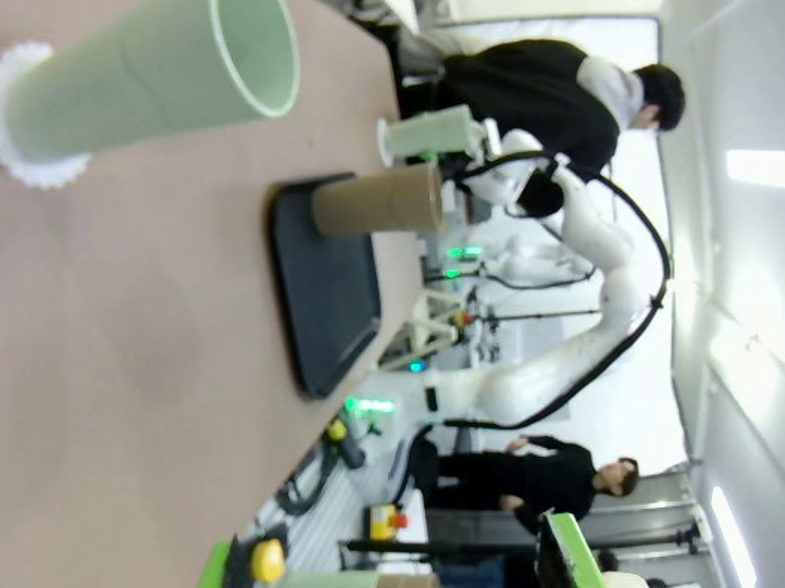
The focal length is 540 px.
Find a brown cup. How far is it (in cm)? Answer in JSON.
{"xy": [397, 200], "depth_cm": 55.7}
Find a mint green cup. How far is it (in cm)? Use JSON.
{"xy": [205, 55], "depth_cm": 19.9}
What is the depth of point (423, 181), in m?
0.54
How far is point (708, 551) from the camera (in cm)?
318.7
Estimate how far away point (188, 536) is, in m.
0.43
